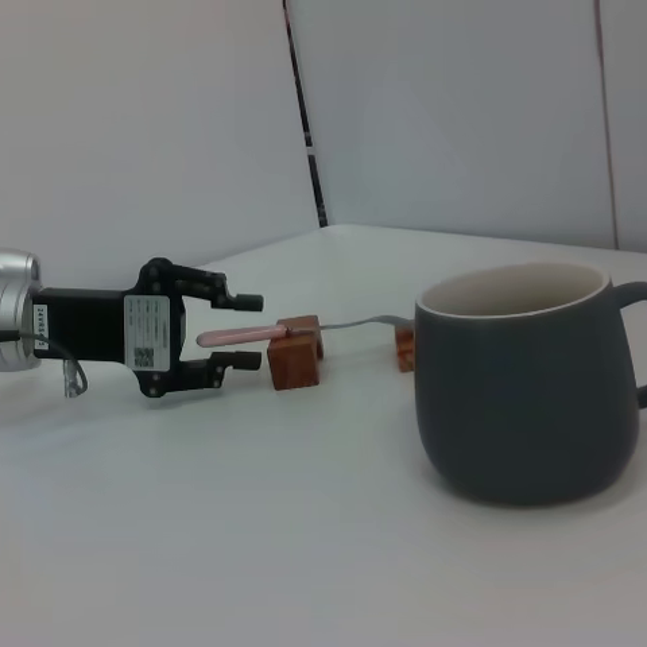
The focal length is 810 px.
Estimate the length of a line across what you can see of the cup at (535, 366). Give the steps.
True size ≈ 11.1 cm
Opposite edges: (535, 263), (535, 503)
Size in pixels = 503 - 263 = 240 px
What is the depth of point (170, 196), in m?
0.925
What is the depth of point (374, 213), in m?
0.938
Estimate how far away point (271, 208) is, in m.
0.978
